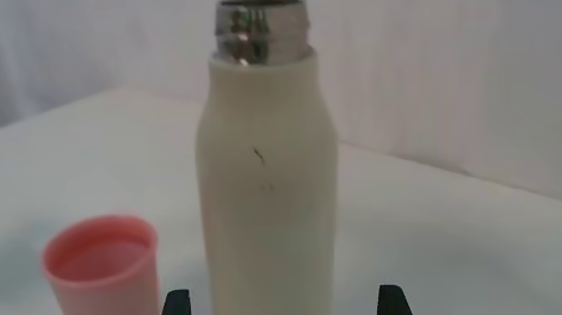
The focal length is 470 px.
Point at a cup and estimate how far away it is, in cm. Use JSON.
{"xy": [99, 265], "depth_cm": 31.4}
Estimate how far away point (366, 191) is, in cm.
48.9
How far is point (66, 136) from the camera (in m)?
0.648
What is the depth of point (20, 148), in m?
0.617
